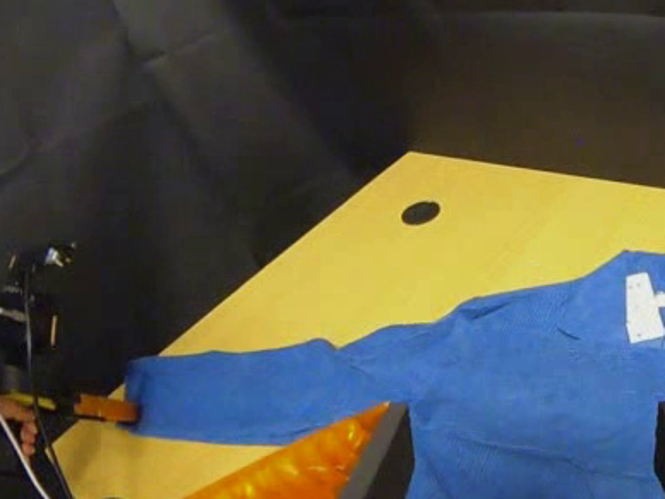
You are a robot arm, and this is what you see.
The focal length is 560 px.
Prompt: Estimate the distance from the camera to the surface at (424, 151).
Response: 84.4 cm

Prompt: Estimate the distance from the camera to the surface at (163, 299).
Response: 106.4 cm

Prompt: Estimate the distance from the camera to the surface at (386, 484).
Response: 12.7 cm

